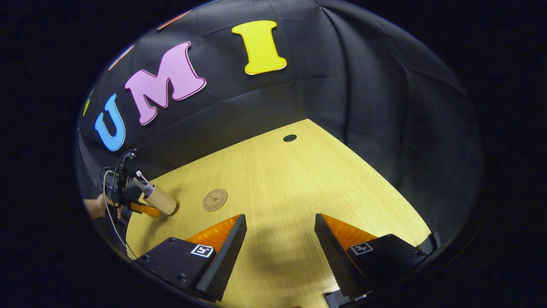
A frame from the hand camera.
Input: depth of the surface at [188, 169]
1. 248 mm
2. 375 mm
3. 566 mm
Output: 3
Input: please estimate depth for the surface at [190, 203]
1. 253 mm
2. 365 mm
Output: 2
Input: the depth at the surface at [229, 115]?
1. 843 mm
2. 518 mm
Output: 2
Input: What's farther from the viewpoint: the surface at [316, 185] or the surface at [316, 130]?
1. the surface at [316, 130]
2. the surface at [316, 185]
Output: 1
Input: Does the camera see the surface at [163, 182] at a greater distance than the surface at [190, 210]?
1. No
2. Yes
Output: 2
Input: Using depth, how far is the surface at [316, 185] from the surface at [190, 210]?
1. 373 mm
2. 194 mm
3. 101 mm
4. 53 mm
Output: 1
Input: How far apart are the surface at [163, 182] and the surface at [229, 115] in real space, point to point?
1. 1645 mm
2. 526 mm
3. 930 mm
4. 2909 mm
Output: 2
